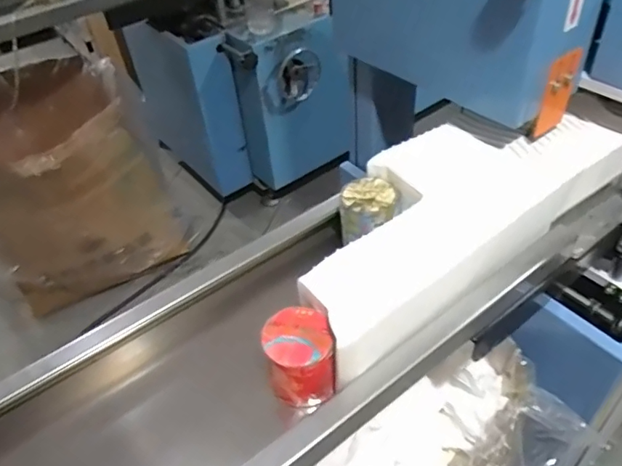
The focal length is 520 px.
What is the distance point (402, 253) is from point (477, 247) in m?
0.095

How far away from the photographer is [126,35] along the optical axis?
192.9 centimetres

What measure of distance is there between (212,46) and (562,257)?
1.396 metres

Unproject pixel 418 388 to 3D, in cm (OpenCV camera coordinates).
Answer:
(19.0, 27.4, 91.8)

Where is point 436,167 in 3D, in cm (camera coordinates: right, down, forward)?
(19.0, -10.0, 79.1)

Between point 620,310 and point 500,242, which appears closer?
point 500,242

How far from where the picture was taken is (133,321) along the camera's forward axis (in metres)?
0.711

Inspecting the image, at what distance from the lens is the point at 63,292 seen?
181.6 centimetres

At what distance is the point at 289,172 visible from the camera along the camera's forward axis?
211.0cm

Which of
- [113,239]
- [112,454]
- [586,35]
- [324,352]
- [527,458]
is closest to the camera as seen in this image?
[324,352]

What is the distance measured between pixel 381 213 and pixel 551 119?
0.974 ft

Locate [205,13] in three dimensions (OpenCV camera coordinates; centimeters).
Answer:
(-36.8, -76.6, 182.0)

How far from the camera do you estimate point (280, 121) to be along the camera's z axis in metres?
1.937

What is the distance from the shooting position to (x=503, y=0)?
2.116ft

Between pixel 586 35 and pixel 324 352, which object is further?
pixel 586 35

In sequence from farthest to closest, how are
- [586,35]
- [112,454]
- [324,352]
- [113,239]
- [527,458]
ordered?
[113,239], [527,458], [586,35], [112,454], [324,352]

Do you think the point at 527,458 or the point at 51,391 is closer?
the point at 51,391

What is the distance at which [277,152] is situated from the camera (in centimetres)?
202.2

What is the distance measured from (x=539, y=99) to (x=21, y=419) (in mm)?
814

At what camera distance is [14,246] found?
62.12 inches

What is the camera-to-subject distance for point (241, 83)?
1.854 metres

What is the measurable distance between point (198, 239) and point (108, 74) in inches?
28.58

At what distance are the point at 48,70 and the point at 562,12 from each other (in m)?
1.758
